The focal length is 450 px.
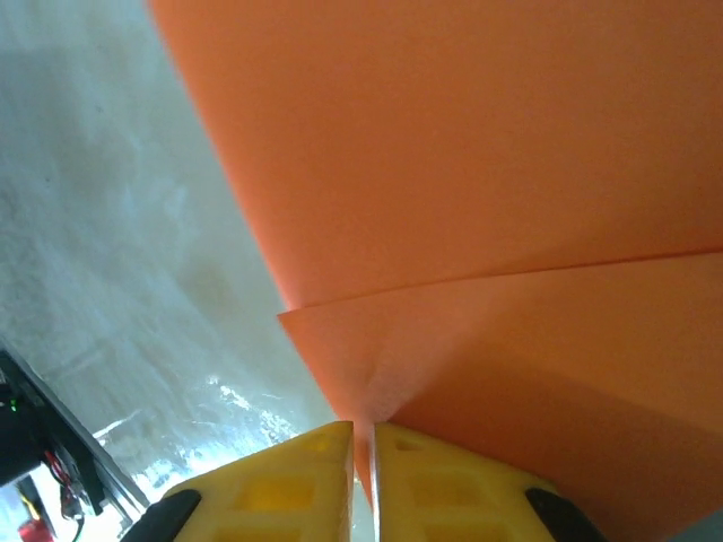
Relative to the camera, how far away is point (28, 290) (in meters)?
0.26

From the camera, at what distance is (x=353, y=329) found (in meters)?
0.08

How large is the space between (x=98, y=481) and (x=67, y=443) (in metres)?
0.04

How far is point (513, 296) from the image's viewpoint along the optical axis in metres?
0.06

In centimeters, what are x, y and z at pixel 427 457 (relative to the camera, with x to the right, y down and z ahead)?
(1.1, 3.0, 7.3)

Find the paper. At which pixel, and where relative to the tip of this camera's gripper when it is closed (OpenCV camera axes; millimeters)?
[475, 226], offset (15, -42, -31)

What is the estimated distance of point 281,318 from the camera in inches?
3.84

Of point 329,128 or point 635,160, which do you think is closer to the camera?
point 635,160

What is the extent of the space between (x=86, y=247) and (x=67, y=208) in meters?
0.02

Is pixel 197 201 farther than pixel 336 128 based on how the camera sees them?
Yes

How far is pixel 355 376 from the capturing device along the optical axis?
3.48 inches

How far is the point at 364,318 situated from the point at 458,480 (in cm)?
3.1

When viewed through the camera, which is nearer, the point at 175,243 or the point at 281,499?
the point at 281,499

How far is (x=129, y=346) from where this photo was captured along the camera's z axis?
178 mm

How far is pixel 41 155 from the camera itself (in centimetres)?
16.8

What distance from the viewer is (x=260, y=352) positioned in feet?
0.37

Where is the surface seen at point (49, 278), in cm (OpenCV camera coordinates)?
(-15.9, 0.1, 22.3)

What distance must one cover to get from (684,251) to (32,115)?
0.650 ft
